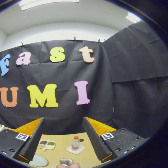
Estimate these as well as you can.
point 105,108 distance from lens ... 90.9 cm
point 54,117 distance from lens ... 70.0 cm
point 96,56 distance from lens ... 98.0 cm
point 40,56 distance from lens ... 72.8 cm
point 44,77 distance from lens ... 71.8 cm
